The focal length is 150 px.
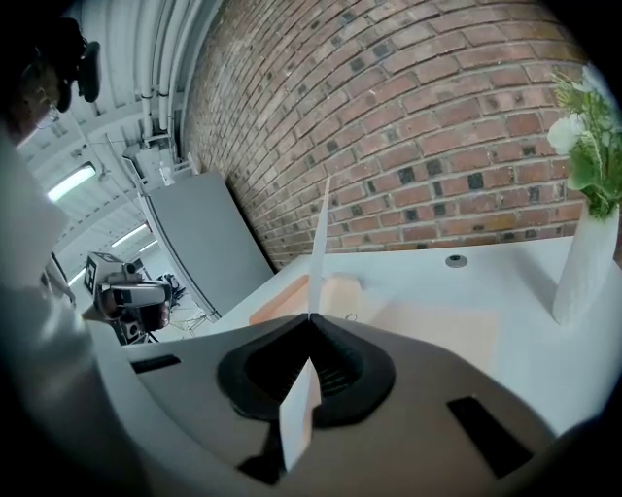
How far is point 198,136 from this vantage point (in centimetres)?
95.0

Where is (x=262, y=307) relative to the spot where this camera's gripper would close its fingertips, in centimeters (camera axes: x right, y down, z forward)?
(-13.9, 12.4, 29.4)

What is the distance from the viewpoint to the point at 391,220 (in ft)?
1.442

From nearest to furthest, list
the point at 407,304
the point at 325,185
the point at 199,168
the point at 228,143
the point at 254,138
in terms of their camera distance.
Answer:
1. the point at 407,304
2. the point at 325,185
3. the point at 254,138
4. the point at 228,143
5. the point at 199,168

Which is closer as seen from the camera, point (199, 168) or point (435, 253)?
point (435, 253)

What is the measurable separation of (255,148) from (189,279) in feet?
2.646

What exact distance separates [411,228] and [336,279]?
11.25 inches

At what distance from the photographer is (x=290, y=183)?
626 millimetres

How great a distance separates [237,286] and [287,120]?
37.59 inches

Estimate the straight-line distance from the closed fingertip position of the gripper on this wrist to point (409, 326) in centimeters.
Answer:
24.7

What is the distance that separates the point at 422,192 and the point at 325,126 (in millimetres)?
360

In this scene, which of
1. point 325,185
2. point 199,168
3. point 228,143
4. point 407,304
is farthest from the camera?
point 199,168

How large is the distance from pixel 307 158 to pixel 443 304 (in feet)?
1.954

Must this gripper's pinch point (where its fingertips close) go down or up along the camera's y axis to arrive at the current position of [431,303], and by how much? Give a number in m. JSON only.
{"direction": "down", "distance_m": 0.063}

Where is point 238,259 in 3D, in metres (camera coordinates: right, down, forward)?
(-0.498, 0.086, 0.925)

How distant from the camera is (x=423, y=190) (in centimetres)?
33.4

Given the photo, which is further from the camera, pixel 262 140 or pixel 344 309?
pixel 262 140

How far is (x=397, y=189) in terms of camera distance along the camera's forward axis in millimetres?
378

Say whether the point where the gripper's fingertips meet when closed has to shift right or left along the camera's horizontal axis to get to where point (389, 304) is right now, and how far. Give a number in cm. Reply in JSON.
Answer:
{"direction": "right", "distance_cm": 17.9}

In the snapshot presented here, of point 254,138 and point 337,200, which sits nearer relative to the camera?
point 337,200

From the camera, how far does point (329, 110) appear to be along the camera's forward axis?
0.357 meters

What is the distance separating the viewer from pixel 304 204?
63.6 centimetres

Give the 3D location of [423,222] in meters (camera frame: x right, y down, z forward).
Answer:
(0.328, -0.072, 0.376)

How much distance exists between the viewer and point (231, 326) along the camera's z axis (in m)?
0.471

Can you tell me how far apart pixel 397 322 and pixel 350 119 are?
534mm

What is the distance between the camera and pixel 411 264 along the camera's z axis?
0.375 metres

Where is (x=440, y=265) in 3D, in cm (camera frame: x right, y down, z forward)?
(33.3, 4.9, 31.2)
